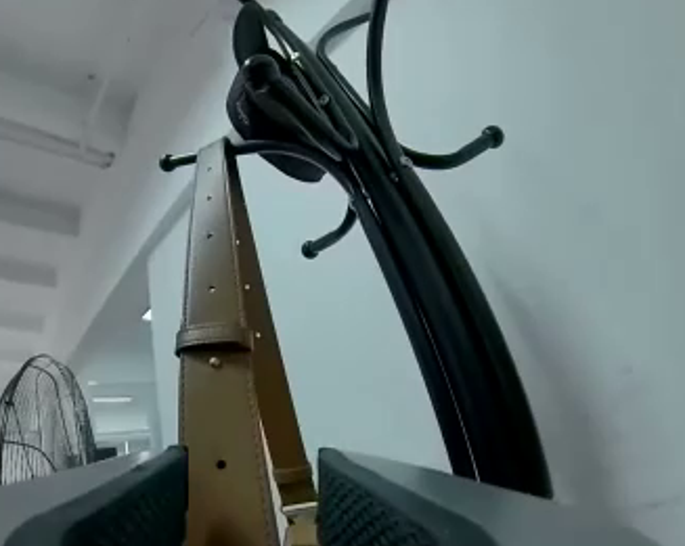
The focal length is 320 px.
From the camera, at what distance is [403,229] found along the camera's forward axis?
0.229 metres

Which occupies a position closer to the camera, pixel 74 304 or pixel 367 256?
pixel 367 256

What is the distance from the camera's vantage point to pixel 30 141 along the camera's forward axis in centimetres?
147.2

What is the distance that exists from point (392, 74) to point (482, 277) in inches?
20.77

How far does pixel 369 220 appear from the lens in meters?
0.252

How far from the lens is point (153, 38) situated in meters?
1.519

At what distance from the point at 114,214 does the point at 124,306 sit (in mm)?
647

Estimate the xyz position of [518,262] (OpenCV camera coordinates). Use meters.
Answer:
(0.295, -0.019, 0.532)

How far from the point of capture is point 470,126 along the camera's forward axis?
61.6 cm

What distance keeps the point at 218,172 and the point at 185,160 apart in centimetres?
13.7

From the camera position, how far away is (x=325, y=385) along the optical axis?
0.690m

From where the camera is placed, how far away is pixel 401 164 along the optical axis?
246 mm

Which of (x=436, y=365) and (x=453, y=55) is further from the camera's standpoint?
(x=453, y=55)

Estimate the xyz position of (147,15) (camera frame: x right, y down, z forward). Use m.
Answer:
(-1.040, -1.609, 1.379)

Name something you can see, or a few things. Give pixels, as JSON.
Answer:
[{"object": "strap", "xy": [221, 450]}]

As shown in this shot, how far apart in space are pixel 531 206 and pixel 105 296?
207.5 centimetres

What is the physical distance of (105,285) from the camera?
161.8cm

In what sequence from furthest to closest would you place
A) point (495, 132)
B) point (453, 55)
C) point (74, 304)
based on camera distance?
point (74, 304) → point (453, 55) → point (495, 132)
